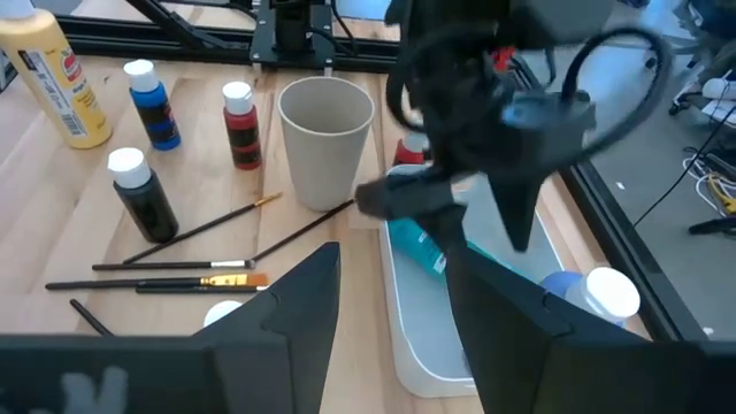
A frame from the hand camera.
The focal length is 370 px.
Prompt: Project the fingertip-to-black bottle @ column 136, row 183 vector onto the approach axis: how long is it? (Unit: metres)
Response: 0.194

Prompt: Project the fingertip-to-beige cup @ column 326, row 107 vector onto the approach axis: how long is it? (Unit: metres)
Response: 0.288

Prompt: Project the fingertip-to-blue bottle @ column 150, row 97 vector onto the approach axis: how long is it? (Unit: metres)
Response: 0.307

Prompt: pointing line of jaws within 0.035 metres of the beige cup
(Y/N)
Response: N

